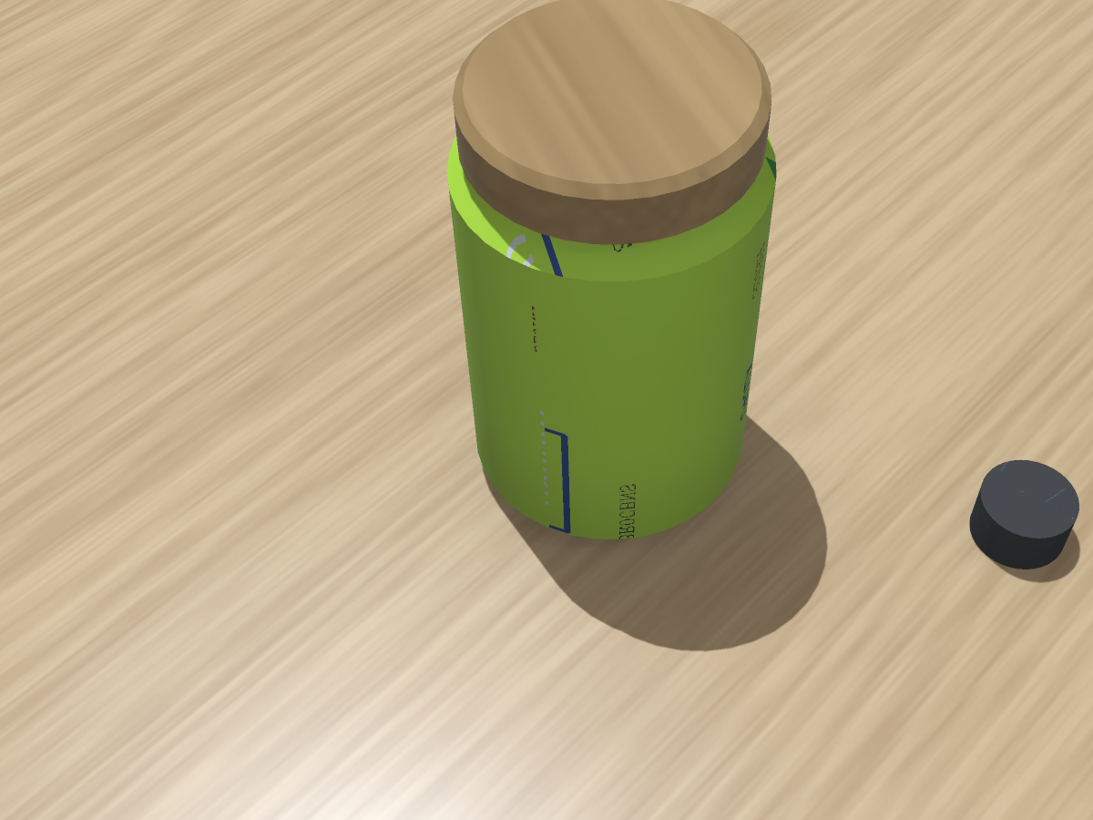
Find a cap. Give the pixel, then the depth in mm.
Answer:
[1024,514], 325 mm

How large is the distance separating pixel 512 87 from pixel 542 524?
0.358ft

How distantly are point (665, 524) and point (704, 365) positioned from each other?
0.173 feet

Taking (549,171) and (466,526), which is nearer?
(549,171)

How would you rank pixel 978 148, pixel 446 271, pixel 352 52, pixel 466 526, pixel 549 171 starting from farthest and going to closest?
1. pixel 352 52
2. pixel 978 148
3. pixel 446 271
4. pixel 466 526
5. pixel 549 171

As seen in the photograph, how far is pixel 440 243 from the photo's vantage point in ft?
1.33

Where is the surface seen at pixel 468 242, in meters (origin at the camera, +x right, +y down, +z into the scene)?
(-0.015, -0.033, 0.280)

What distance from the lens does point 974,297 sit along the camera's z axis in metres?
0.39

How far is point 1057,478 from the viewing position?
1.085 feet

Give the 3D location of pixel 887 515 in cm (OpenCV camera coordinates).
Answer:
(8.2, 2.5, 34.2)

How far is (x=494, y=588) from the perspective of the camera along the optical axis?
0.33 m

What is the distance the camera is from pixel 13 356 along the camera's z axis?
382 millimetres

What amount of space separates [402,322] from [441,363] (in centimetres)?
1.9

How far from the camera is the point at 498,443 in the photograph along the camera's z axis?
0.32 metres

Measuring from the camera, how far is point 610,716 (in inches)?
12.23

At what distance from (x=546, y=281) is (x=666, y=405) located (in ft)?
0.14

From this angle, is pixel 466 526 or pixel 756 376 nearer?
pixel 466 526

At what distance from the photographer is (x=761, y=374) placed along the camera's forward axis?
371mm
